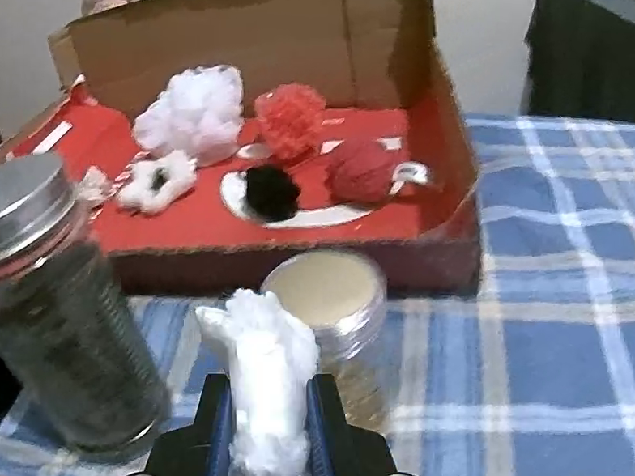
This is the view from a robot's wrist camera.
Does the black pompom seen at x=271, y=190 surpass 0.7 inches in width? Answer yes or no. Yes.
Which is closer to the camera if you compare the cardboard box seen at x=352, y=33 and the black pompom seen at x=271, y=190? black pompom
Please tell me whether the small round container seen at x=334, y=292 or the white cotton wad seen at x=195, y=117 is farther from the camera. white cotton wad
